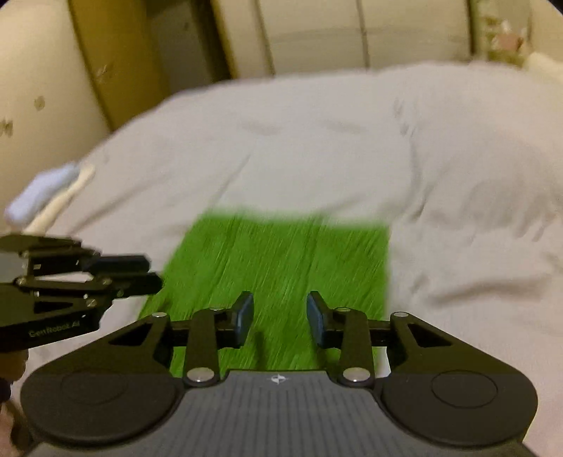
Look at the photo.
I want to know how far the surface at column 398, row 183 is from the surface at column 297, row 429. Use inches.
About 14.5 inches
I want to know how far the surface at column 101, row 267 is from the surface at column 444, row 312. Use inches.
About 10.7 inches
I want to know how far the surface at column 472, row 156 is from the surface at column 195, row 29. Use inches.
About 136.3 inches
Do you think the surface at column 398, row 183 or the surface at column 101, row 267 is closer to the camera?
The surface at column 101, row 267
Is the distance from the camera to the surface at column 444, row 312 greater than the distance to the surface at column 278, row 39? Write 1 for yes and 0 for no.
0
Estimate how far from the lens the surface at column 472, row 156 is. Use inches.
About 11.7 inches
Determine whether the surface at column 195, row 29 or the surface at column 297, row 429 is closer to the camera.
The surface at column 297, row 429
